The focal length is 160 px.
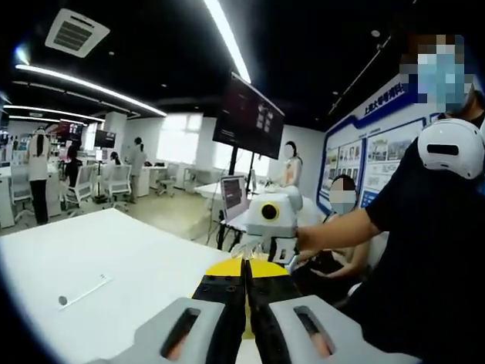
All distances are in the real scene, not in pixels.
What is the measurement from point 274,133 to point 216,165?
13.360 feet

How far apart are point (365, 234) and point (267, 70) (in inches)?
112.73

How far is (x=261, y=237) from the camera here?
0.758ft

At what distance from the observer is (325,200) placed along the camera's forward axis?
3.495 meters

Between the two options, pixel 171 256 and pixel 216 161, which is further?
pixel 216 161

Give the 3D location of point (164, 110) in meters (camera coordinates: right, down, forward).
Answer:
(-2.776, -2.499, 4.890)

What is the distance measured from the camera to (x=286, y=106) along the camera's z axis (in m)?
3.538

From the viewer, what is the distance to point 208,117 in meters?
4.990

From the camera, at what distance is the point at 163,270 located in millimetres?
492

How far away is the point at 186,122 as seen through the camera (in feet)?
16.590

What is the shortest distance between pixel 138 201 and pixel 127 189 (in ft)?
2.926

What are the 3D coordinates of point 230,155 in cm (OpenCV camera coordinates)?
(-37.5, -80.5, 491.2)

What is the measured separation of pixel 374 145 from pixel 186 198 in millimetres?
4439

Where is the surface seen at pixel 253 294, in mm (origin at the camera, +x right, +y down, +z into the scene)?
(5, 51, 62)

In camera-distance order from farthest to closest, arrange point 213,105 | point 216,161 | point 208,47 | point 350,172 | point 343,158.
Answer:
point 216,161
point 213,105
point 343,158
point 350,172
point 208,47

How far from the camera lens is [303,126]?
4.454 metres

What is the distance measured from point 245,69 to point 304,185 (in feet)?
11.355

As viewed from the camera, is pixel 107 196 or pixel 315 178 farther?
pixel 315 178

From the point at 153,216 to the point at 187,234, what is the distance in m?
0.894

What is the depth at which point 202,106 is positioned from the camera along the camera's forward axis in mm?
4400

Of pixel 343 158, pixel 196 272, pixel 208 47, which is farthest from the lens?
pixel 343 158

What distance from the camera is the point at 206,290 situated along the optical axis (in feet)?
0.214

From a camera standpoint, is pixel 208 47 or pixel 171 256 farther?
pixel 208 47
